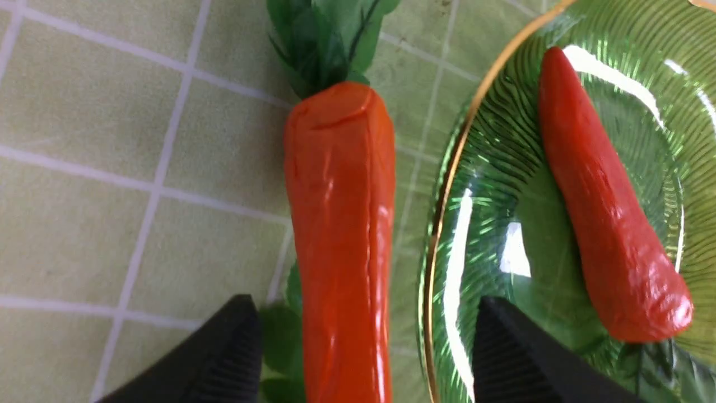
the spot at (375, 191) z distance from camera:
6.1 inches
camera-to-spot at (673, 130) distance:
10.8 inches
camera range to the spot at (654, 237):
9.3 inches
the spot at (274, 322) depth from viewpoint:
7.3 inches
